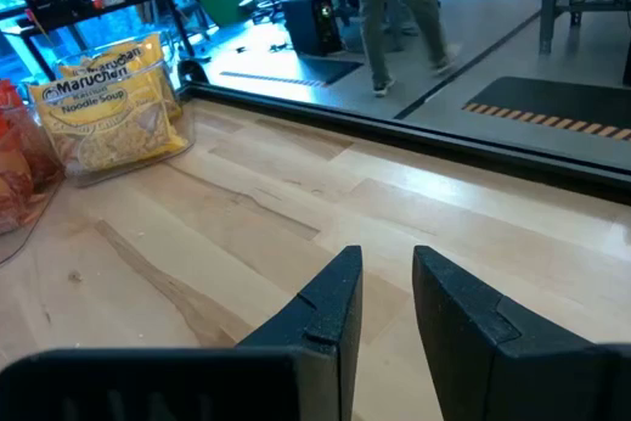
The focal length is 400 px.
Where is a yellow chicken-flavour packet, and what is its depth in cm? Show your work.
Pixel: (101, 106)
Opposite edges: (97, 71), (120, 165)
Span in pixels = √((120 − 97)² + (165 − 71)²) = 97 px
Actual span ≈ 10.8 cm
Distance from the camera = focal length × actual span ÷ span in pixels = 400 × 10.8 ÷ 97 = 44.5 cm
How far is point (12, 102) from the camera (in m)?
0.46
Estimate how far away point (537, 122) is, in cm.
196.9
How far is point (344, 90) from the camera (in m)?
2.83
